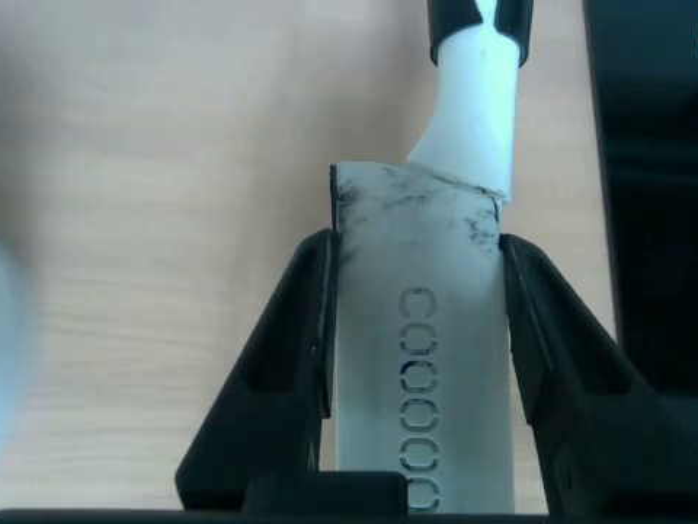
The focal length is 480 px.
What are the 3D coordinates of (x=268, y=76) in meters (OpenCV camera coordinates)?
(-0.053, -0.122, 0.316)

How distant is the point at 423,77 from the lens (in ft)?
1.00

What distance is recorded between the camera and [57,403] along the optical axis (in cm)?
24.2

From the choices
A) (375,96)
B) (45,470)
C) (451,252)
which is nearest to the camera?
(451,252)

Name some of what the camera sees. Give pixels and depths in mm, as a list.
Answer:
- white knife (423, 219): 133 mm

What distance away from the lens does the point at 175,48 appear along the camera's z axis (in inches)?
13.09

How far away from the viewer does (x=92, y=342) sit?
0.831 feet

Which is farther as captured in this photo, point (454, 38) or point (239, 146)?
point (239, 146)

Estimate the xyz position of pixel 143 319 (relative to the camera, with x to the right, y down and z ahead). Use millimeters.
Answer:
(-107, 30, 256)

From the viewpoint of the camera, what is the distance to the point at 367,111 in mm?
298

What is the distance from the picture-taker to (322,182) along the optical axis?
281 millimetres

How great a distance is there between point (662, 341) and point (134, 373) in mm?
265

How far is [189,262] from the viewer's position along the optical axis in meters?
0.27

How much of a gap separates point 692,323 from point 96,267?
31.7 centimetres

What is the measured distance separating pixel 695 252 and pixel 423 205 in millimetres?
197

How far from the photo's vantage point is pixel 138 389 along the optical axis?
0.24 meters

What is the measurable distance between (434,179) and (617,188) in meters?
0.17

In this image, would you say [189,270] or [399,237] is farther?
[189,270]
